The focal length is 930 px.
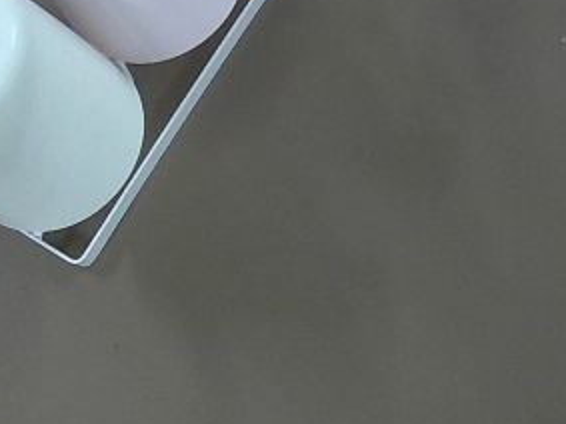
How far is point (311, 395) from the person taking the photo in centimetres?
41.2

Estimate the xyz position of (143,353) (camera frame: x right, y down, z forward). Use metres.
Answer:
(-0.063, 0.064, 0.423)

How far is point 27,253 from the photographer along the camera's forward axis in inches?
17.16

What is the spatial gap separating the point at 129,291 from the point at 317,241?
8.9cm

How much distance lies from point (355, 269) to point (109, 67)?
0.486 ft

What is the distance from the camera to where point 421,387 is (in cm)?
40.9

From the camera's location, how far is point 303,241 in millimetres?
425

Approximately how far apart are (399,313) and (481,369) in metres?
0.04

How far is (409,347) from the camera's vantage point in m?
0.41

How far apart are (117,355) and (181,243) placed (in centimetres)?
5.8

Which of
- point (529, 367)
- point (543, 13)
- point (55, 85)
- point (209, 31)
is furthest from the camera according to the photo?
point (543, 13)

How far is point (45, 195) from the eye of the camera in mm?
326

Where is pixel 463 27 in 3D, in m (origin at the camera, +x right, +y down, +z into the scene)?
(0.085, -0.087, 0.436)

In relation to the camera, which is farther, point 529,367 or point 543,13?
point 543,13

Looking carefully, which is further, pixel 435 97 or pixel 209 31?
pixel 435 97

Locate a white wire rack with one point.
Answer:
[231,43]

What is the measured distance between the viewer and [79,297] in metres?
0.43

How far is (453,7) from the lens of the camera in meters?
0.44
